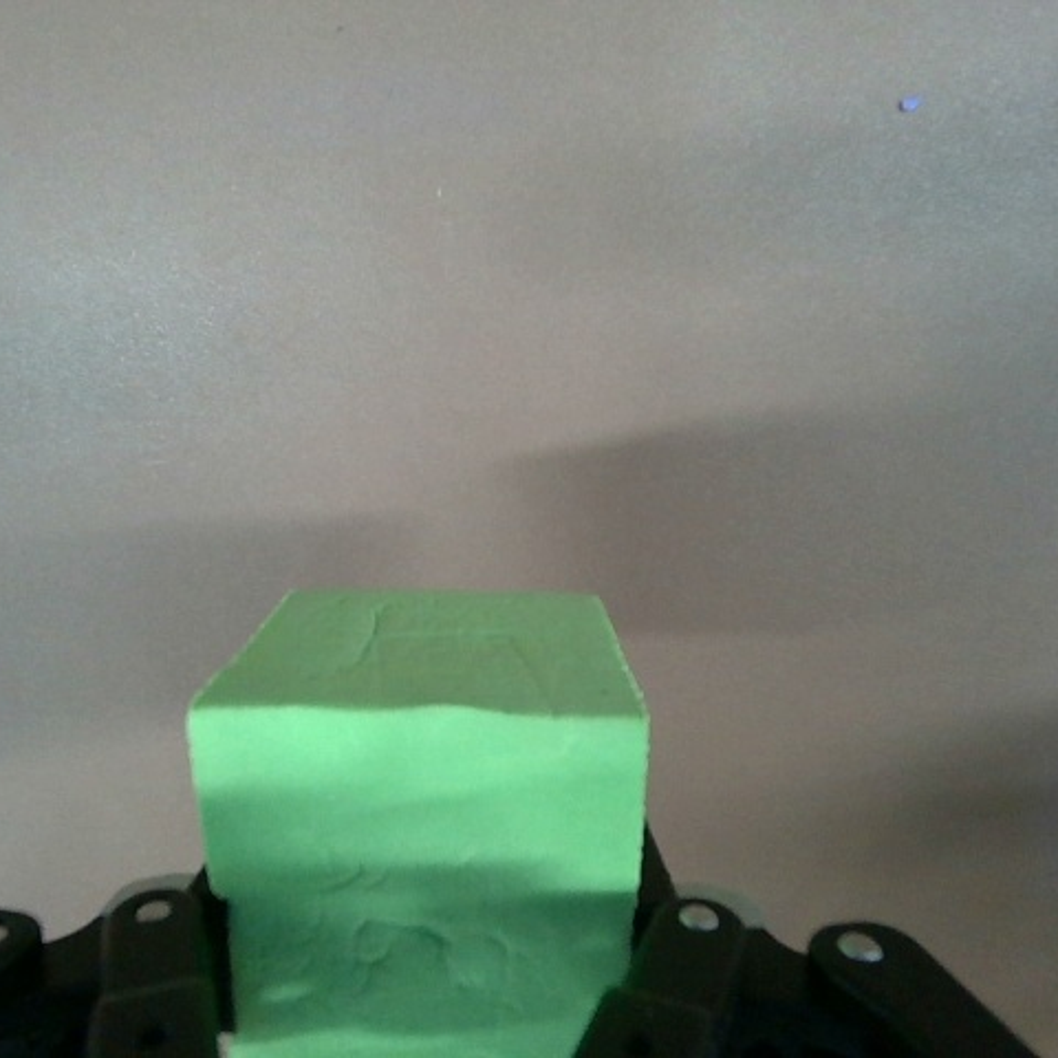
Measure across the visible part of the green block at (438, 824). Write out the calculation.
Real span ≈ 5.9 cm
Edge pixels: (203, 824), (642, 824)
Span in the image = 642 - 203 = 439 px
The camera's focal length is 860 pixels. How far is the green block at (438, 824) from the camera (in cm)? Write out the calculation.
Distance from the camera = focal length · real span / span in the image = 860 · 5.9 / 439 = 11.6 cm
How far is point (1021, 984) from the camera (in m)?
0.328
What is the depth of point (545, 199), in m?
0.241
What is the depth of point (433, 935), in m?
0.116
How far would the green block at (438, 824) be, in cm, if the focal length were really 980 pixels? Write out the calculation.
Distance from the camera = focal length · real span / span in the image = 980 · 5.9 / 439 = 13.2 cm
